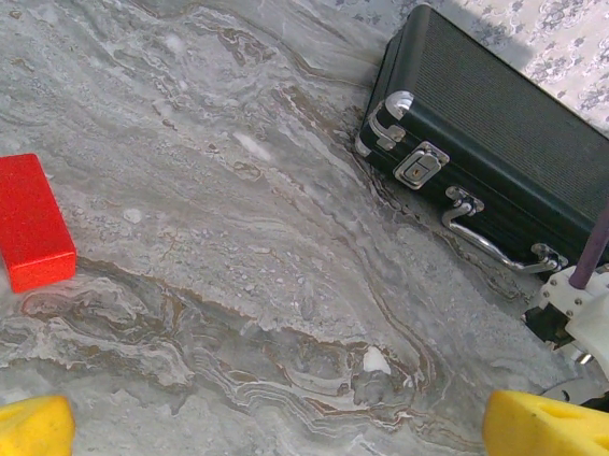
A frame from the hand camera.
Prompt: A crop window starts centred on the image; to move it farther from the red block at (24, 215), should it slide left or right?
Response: right

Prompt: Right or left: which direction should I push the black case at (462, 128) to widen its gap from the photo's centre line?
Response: right

